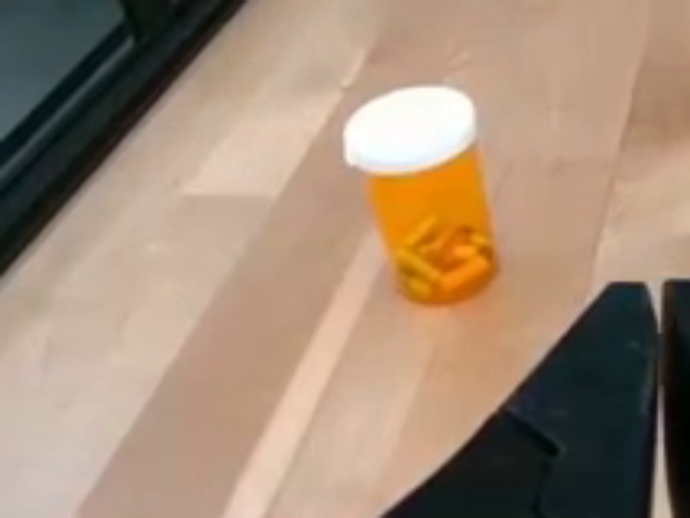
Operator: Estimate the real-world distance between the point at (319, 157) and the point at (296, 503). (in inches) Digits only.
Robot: 7.4
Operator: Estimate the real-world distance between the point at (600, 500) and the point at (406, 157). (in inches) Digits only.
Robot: 11.1
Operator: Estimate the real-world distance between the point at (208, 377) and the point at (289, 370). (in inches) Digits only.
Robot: 1.1
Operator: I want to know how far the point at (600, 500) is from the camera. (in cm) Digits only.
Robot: 6.2
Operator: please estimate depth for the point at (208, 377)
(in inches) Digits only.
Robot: 14.8
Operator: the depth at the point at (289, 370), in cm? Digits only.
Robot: 36.9
